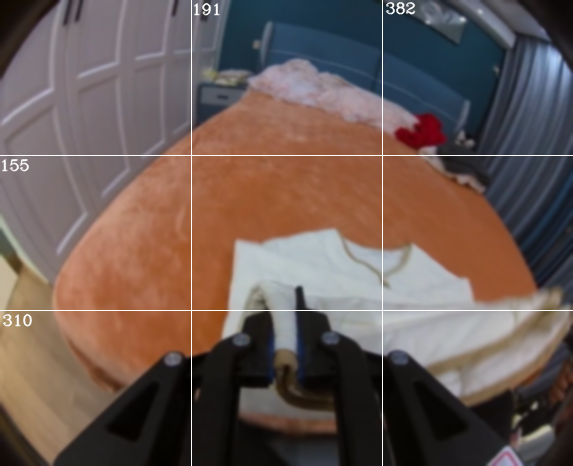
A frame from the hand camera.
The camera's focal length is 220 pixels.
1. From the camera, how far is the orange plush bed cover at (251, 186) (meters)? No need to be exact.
0.51
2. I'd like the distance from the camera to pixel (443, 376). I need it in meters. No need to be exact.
0.20
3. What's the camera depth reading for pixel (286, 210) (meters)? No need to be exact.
0.49
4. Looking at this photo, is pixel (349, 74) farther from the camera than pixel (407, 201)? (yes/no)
Yes.
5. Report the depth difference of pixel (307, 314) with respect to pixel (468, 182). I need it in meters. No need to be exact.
-0.95
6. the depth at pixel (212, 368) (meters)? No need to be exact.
0.06
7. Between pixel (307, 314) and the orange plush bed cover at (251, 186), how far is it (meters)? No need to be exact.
0.46
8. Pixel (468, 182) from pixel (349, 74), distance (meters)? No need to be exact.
1.22
